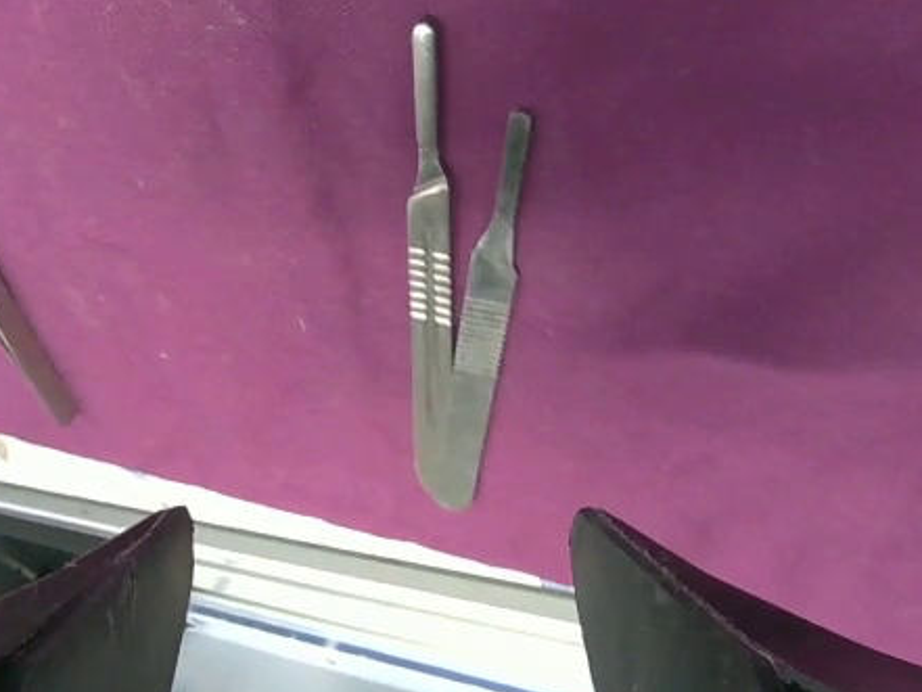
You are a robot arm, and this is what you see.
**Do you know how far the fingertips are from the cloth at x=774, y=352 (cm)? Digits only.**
8.0

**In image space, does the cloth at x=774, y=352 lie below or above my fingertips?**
above

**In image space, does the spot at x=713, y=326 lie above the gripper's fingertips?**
yes

